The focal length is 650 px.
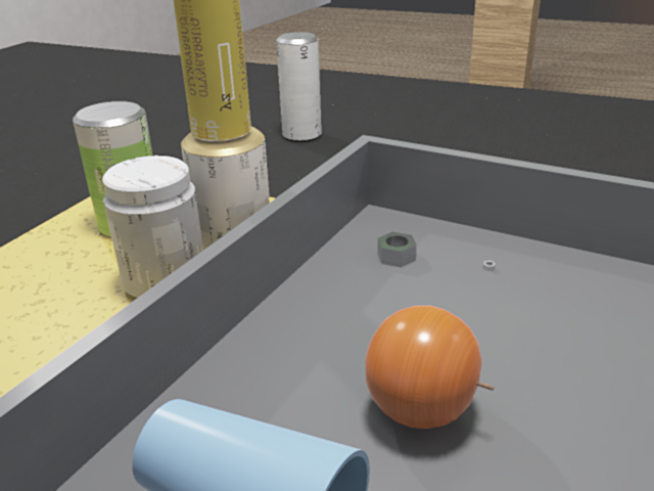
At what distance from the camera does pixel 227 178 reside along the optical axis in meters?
0.566

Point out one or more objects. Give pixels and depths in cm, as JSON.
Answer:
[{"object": "nut", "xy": [396, 249], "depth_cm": 58.6}, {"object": "jar", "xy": [151, 220], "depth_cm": 51.2}, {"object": "can", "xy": [227, 182], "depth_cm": 56.7}]

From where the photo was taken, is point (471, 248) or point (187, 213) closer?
point (187, 213)

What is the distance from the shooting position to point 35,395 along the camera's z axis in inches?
14.03

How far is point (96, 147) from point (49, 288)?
0.441ft

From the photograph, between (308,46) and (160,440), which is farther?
(308,46)

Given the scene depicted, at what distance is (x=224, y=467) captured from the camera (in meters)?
0.319

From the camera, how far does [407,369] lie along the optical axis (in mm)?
380

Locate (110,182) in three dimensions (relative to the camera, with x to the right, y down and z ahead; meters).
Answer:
(-0.169, -0.049, 0.512)

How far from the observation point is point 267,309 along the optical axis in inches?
21.26

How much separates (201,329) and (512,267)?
0.281 metres

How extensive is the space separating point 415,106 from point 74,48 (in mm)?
816

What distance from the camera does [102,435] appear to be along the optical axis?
41.1 centimetres

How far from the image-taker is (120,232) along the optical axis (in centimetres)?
52.3

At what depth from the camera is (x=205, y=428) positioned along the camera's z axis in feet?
1.112

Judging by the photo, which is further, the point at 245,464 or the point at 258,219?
the point at 258,219

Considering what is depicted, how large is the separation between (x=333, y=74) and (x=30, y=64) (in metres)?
0.610

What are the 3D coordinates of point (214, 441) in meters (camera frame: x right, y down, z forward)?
(-0.057, 0.099, 0.330)
